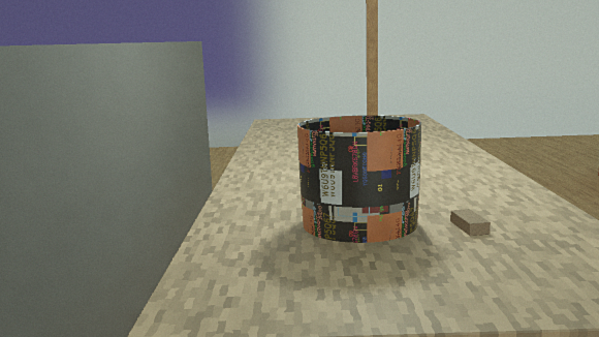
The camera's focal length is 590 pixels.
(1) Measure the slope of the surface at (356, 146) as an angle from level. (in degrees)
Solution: approximately 90 deg
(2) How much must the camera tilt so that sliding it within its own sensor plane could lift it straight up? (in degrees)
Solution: approximately 12 deg
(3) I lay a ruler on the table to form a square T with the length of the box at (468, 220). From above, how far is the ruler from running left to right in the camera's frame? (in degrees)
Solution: approximately 8 deg
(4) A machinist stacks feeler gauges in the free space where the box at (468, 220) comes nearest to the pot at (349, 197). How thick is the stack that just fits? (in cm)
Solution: approximately 5.8 centimetres
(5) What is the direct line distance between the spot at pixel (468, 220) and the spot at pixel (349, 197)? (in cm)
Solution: approximately 21.1 centimetres
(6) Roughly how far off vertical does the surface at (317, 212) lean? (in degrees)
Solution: approximately 2 deg
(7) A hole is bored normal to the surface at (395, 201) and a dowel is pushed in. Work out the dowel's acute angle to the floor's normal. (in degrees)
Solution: approximately 88 deg
